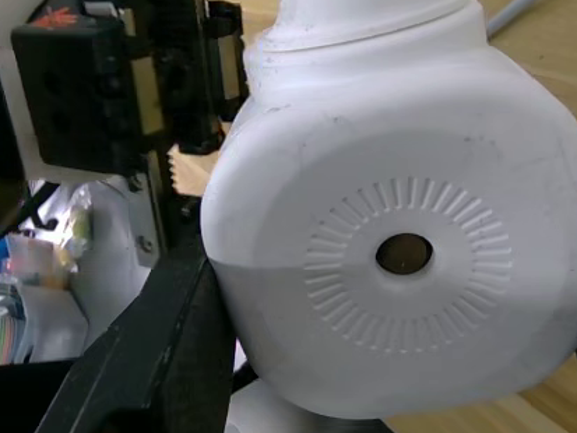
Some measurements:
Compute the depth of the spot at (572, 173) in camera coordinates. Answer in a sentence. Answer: Looking through the camera, the spot at (572, 173) is about 0.069 meters away.
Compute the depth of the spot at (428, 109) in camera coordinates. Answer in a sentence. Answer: Looking through the camera, the spot at (428, 109) is about 0.067 meters away.
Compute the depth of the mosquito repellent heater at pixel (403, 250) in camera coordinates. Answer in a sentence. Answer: Looking through the camera, the mosquito repellent heater at pixel (403, 250) is about 0.080 meters away.
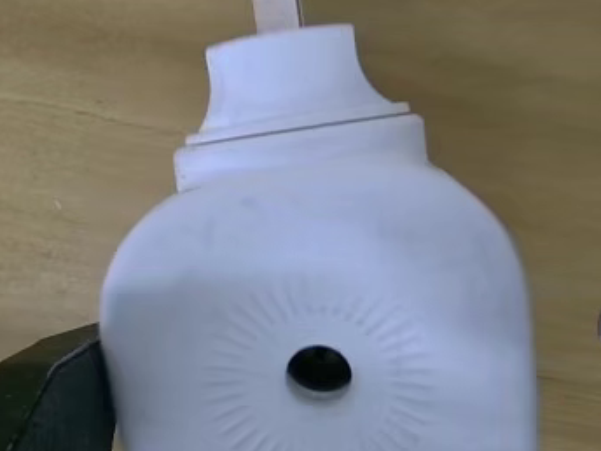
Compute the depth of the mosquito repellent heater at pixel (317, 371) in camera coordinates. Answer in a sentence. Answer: Looking through the camera, the mosquito repellent heater at pixel (317, 371) is about 0.089 meters away.
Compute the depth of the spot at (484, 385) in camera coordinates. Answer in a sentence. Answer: Looking through the camera, the spot at (484, 385) is about 0.089 meters away.
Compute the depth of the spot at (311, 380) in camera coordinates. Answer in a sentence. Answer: Looking through the camera, the spot at (311, 380) is about 0.089 meters away.
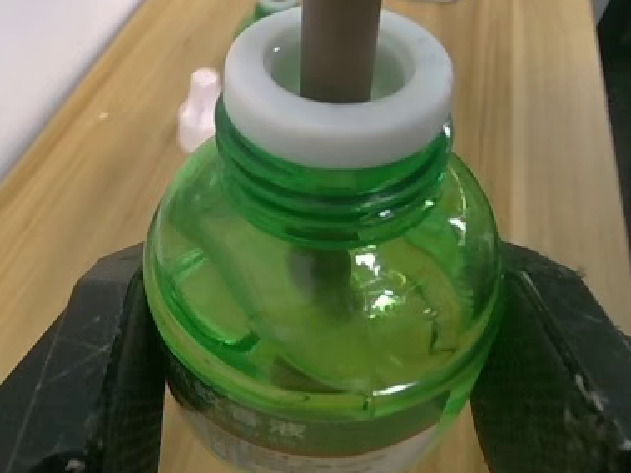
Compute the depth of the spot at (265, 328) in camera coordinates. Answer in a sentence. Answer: Looking through the camera, the spot at (265, 328) is about 0.068 meters away.
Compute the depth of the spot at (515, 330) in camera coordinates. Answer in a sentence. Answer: Looking through the camera, the spot at (515, 330) is about 0.077 meters away.
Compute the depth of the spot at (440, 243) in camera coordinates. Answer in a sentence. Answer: Looking through the camera, the spot at (440, 243) is about 0.073 meters away.
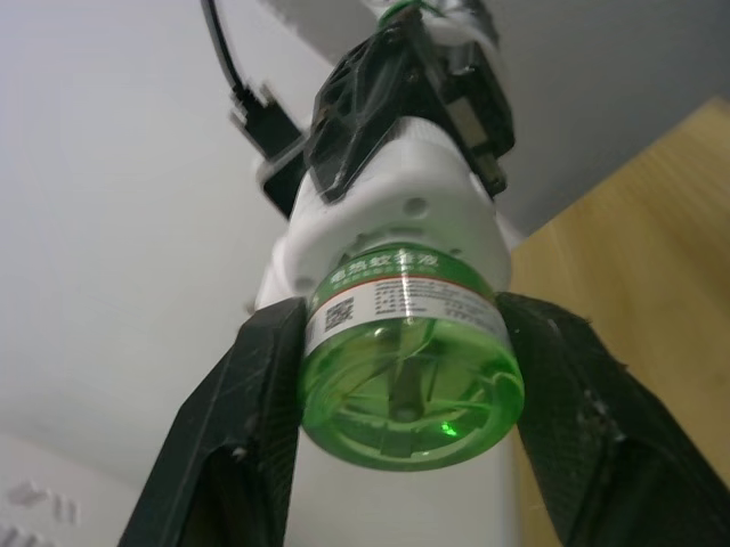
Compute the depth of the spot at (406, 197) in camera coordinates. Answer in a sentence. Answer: Looking through the camera, the spot at (406, 197) is about 0.096 meters away.
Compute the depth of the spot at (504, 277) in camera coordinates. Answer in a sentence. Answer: Looking through the camera, the spot at (504, 277) is about 0.118 meters away.
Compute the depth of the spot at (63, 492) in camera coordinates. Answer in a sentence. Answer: Looking through the camera, the spot at (63, 492) is about 0.177 meters away.
